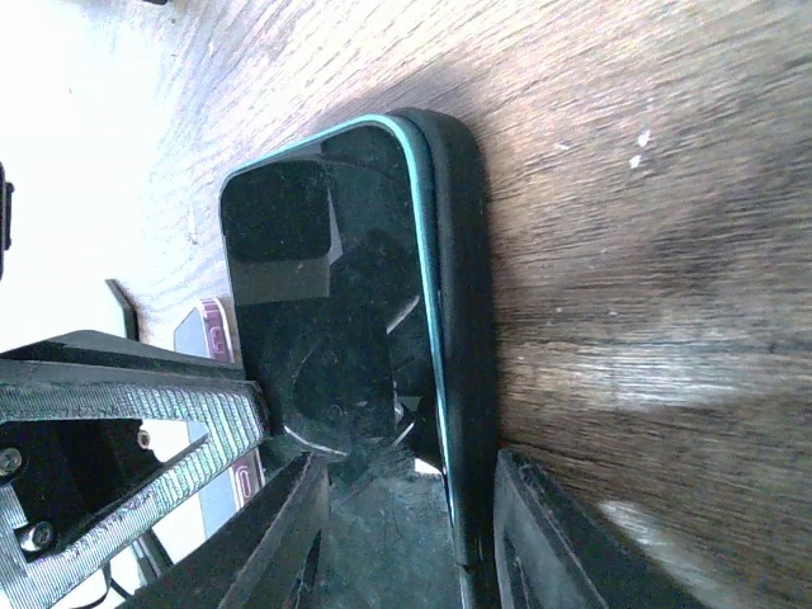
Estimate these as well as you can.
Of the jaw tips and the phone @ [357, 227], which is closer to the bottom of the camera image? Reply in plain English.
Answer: The jaw tips are nearer the bottom of the camera image than the phone @ [357, 227].
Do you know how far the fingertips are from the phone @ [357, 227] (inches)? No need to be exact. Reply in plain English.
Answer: The Euclidean distance from the gripper fingertips to the phone @ [357, 227] is 2 in.
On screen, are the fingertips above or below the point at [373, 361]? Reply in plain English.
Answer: In the frame, the fingertips are below the point at [373, 361].
